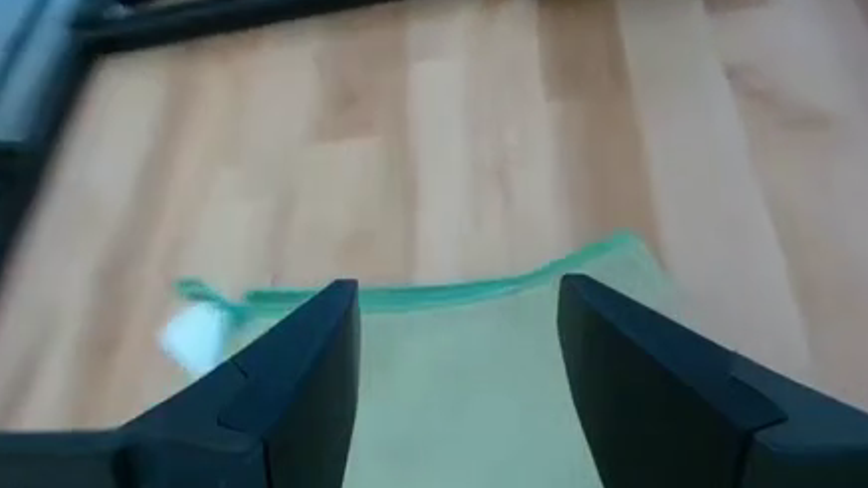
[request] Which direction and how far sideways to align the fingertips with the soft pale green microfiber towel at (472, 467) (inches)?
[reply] Right 0.7 in
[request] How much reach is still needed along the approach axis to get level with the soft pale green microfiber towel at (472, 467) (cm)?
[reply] Approximately 9.9 cm
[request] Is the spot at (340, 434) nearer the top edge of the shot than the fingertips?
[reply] No
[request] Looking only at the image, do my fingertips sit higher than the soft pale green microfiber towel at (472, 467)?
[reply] Yes
